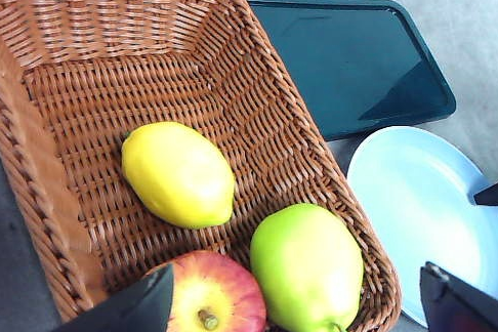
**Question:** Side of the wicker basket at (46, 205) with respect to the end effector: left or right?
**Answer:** The wicker basket at (46, 205)? left.

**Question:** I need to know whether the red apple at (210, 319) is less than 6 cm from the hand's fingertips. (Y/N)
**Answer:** N

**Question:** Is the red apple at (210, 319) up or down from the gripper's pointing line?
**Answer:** In gripper coordinates, the vertical direction toward the red apple at (210, 319) is down.

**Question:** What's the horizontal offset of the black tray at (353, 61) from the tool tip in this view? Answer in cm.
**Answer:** 5.6 cm to the right to line up with the black tray at (353, 61).

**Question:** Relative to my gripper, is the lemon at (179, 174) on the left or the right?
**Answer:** Should be left.

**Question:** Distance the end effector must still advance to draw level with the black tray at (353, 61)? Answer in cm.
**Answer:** Around 39.8 cm forward.

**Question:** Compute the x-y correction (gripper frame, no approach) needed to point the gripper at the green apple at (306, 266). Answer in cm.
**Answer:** Aligning the claw with the green apple at (306, 266) in the gripper's own frame takes 0.4 cm to the right and 6.4 cm down.

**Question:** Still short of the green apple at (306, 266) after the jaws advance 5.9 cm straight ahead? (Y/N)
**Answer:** Y

